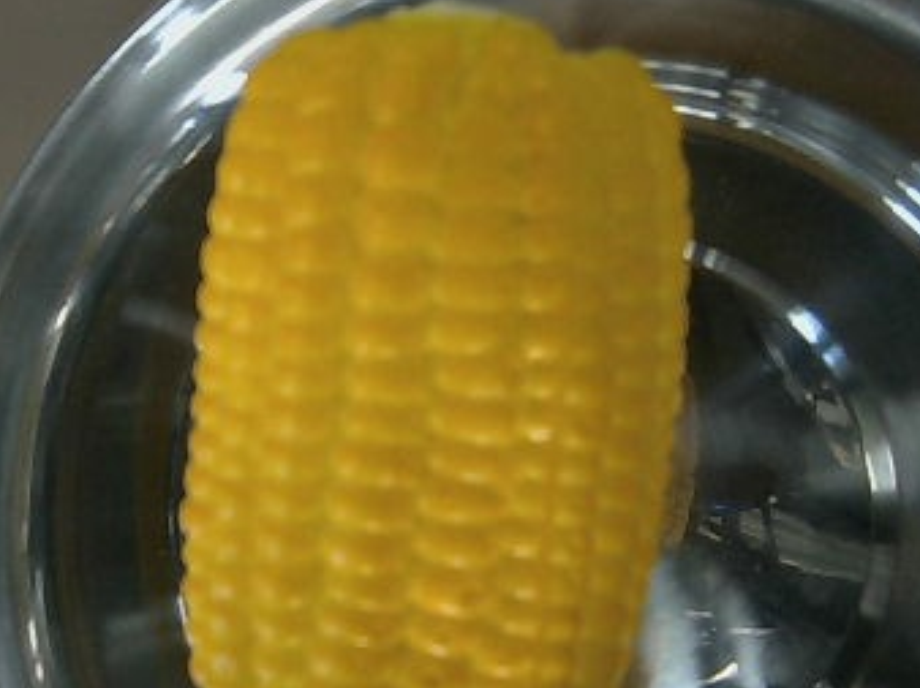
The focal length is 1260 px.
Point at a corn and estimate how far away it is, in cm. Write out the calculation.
Pixel: (439, 341)
Edges: (187, 486), (659, 523)
Size in the image = √((659 - 187)² + (523 - 486)²) = 473 px
Physical size ≈ 4.9 cm
Depth = focal length × physical size / size in the image = 1260 × 4.9 / 473 = 13.1 cm
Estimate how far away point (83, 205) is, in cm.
25.6
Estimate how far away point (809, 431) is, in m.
0.29
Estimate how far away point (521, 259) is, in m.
0.12
